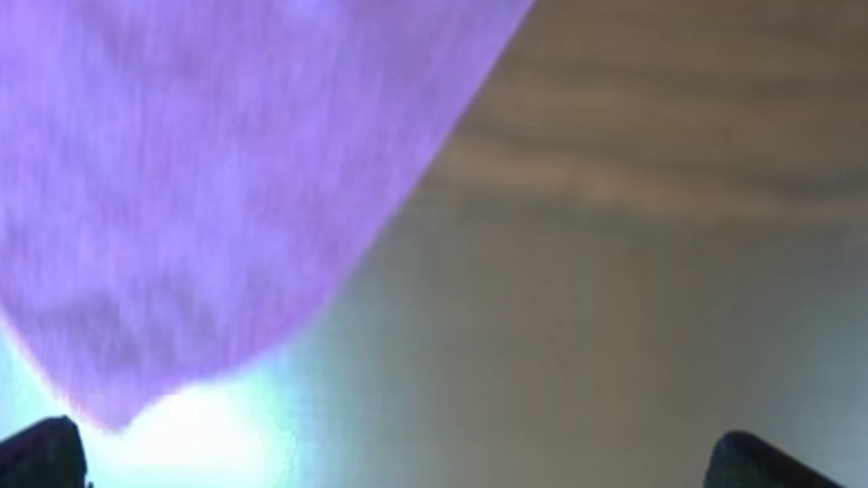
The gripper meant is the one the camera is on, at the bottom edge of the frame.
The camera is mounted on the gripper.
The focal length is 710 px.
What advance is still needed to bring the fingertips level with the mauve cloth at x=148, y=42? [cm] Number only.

13.9

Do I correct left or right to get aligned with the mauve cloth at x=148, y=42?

left

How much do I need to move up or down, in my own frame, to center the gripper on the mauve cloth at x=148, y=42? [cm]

3.5 up

